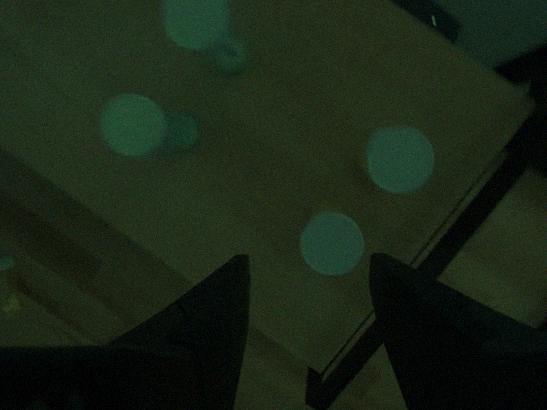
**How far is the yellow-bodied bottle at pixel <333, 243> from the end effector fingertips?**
4.4 cm

